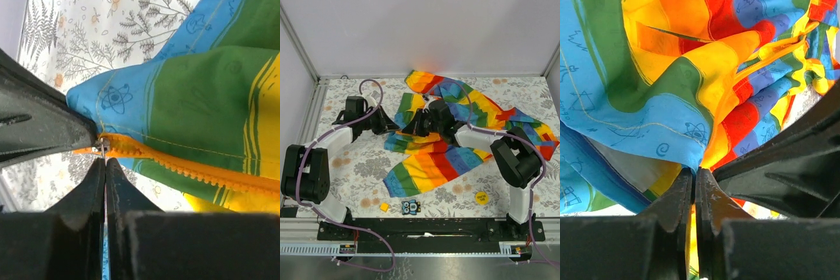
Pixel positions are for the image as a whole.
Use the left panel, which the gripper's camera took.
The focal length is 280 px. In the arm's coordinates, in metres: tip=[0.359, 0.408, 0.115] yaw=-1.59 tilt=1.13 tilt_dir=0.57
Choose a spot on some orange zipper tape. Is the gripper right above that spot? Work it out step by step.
Orange zipper tape: pixel (251, 186)
Going straight down, the gripper lands at: (214, 149)
Gap right in the picture ≈ 0.059 m
Gap up in the picture ≈ -0.009 m
Picture right, in the arm's axes = (cos(yaw), sin(yaw)) = (cos(-1.59), sin(-1.59)) = (-0.019, -1.000)
Picture up, in the arm's axes = (-sin(yaw), cos(yaw)) = (1.000, -0.019)
Move = gap right × picture right + gap up × picture up = 0.059 × (-0.019, -1.000) + (-0.009) × (1.000, -0.019) = (-0.010, -0.059) m
Target = tip + move = (0.359, 0.408) + (-0.010, -0.059) = (0.349, 0.349) m
Distance to move = √((-0.010)² + (-0.059)²) = 0.060 m
Lined up (within 0.02 m)? 0.060 ≥ 0.02, so no
